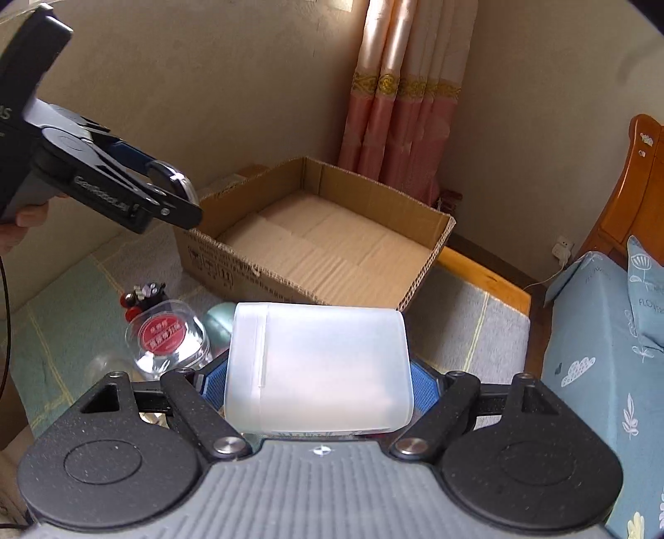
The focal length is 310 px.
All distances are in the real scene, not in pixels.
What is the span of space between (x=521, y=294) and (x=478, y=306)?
0.343 feet

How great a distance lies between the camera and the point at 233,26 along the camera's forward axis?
0.350 metres

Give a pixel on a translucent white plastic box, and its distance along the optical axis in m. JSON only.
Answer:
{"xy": [317, 365], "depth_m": 0.114}

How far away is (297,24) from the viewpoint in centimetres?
44.4

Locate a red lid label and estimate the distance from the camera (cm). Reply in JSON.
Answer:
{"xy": [165, 336], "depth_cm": 25.2}

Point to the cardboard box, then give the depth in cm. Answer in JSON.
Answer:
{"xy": [332, 245], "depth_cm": 40.5}

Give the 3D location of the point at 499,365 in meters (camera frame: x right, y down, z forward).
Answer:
(0.213, 0.097, 0.315)

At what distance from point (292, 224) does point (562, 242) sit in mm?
1299

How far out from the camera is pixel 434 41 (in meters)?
0.585

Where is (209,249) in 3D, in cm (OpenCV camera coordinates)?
(-11.1, -3.5, 29.4)

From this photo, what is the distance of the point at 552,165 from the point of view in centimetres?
93.3

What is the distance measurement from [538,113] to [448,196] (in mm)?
569

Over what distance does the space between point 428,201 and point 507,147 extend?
0.450 m

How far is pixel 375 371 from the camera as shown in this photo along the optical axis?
0.384ft

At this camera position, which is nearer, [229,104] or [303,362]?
[303,362]

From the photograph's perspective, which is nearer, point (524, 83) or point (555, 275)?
point (524, 83)

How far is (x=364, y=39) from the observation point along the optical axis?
0.539m

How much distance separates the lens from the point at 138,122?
0.336 m

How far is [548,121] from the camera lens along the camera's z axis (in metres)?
0.850

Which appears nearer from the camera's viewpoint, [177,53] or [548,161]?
[177,53]
